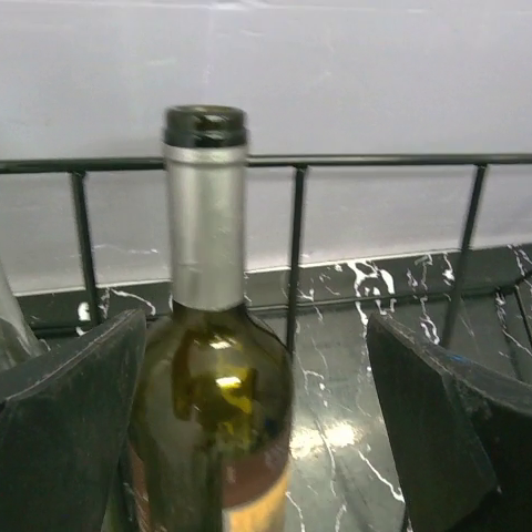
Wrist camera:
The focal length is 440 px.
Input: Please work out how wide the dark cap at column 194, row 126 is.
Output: 0.013 m
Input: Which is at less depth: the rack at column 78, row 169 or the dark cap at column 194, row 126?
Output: The dark cap
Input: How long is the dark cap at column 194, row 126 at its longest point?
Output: 0.024 m
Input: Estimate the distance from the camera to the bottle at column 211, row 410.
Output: 0.159 m
